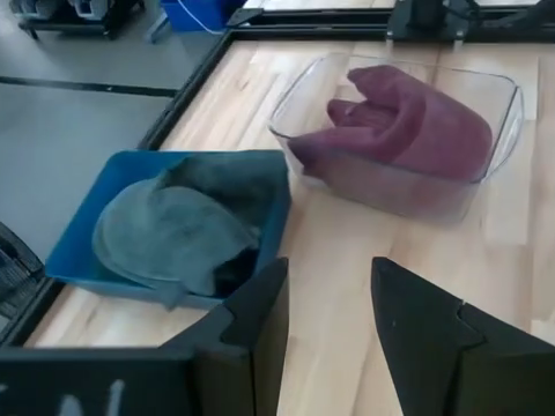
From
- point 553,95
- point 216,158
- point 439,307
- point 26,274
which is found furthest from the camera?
point 26,274

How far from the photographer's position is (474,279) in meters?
0.38

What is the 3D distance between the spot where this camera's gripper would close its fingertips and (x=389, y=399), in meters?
0.29

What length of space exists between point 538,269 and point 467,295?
0.08 metres

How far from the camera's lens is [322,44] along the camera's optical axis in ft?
2.28

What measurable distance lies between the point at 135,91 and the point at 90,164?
0.69 metres

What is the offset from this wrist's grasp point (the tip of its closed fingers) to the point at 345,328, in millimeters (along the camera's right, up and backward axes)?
(54, -105, -274)

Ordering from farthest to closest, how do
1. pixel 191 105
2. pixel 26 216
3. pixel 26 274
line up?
pixel 26 216 → pixel 26 274 → pixel 191 105

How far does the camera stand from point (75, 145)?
2.54 meters

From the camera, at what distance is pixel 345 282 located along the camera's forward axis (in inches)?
16.22

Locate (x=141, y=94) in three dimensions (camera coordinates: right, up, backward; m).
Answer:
(-0.959, 0.807, -2.709)

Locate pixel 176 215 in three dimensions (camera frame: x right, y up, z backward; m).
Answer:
(-0.094, -0.007, -0.357)

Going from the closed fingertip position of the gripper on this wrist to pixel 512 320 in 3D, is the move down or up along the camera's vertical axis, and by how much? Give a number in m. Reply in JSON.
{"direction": "down", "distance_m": 0.089}

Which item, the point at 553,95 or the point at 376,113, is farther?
the point at 553,95

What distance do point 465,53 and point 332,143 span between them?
0.35 m

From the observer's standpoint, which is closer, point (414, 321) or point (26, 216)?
point (414, 321)

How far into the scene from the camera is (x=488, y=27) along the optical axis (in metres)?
0.58

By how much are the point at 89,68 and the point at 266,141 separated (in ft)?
10.16

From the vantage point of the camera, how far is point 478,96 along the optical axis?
20.67 inches

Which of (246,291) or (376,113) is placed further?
(376,113)

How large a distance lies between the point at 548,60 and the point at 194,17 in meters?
2.85

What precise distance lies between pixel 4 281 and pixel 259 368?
1643mm

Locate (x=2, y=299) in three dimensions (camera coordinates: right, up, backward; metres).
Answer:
(-1.001, -0.336, -1.407)

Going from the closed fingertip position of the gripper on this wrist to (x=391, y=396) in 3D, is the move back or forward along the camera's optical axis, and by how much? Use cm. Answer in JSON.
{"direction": "forward", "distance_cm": 22.9}

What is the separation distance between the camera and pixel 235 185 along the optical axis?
40.2cm

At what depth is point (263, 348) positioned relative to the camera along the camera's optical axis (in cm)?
6.7

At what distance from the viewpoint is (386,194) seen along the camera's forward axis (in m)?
0.43
